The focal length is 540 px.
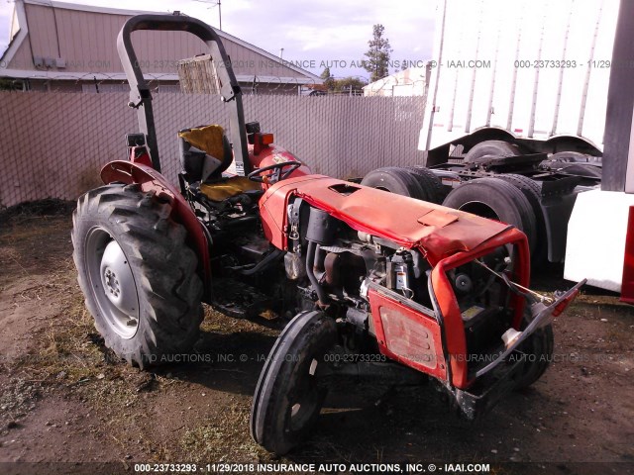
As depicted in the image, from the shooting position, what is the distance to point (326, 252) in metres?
3.21

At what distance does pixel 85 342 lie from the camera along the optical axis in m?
4.18

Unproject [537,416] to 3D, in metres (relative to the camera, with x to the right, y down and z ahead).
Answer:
(1.36, 1.10, 3.31)

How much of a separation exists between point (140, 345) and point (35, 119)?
6.52m

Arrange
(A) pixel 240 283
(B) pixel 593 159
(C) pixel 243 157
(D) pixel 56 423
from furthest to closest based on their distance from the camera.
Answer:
(B) pixel 593 159
(C) pixel 243 157
(A) pixel 240 283
(D) pixel 56 423

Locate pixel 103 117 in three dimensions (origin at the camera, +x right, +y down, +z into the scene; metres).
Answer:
(-3.64, -2.05, 9.16)

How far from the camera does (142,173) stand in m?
4.08

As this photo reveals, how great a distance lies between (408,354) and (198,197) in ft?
7.33

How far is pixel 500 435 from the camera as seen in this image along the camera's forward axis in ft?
10.2

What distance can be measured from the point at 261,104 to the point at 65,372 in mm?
8250

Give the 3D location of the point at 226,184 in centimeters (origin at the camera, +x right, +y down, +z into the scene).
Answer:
(-74, -43, 439)

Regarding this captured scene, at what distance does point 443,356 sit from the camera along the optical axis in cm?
256

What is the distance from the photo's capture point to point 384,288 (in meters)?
2.77

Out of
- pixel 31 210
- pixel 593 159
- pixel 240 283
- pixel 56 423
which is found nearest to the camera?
pixel 56 423

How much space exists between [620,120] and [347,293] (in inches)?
106

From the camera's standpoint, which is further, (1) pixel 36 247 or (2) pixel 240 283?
(1) pixel 36 247

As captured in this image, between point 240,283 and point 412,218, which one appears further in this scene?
point 240,283

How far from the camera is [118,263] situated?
3.78 m

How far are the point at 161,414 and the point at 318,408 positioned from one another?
3.40ft

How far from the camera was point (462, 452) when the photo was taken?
294 cm

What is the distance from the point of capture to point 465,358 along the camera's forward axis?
8.36 feet

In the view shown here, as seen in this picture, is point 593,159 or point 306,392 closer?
point 306,392

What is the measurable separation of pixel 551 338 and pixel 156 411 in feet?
8.13
